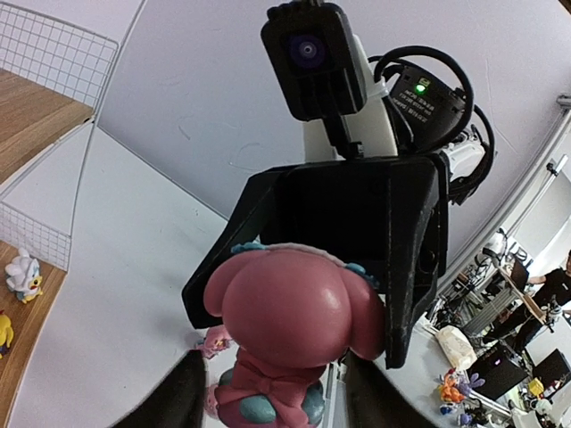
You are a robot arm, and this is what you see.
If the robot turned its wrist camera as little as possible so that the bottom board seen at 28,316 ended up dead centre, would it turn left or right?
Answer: Left.
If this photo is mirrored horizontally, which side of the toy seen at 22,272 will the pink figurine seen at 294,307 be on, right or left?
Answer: Left.
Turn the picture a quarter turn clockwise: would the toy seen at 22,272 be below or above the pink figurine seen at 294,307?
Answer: Above.
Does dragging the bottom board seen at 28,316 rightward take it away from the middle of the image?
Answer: No.
